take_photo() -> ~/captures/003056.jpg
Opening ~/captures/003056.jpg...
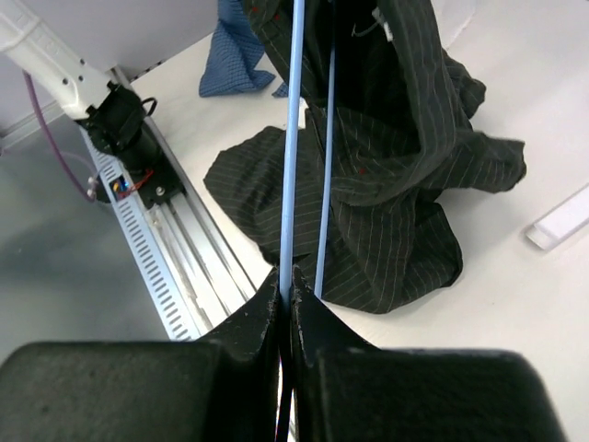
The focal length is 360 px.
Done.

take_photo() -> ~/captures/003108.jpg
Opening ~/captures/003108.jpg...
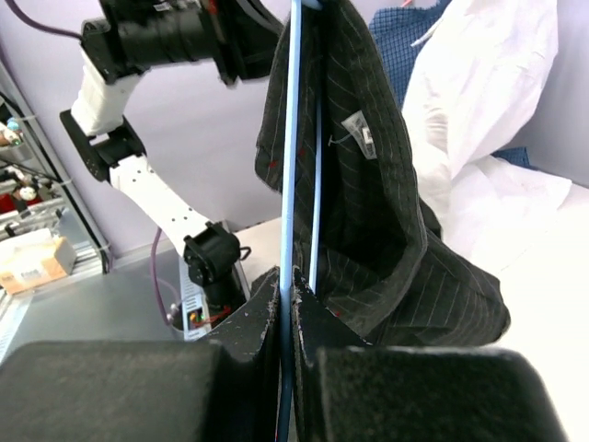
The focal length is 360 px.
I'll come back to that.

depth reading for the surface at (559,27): 69.4 cm.
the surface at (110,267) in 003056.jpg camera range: 54.4 cm.
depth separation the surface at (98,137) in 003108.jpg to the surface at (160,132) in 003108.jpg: 18.3 cm.
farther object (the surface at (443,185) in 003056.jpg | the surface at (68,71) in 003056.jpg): The surface at (68,71) in 003056.jpg.
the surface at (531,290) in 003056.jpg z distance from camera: 40.8 cm.
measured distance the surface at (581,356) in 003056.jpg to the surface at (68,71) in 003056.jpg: 66.6 cm.
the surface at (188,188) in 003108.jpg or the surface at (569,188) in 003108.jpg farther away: The surface at (188,188) in 003108.jpg.
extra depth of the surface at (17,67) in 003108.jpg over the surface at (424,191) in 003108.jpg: 12.8 cm.
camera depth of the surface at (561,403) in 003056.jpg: 35.6 cm.
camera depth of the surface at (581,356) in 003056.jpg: 37.0 cm.
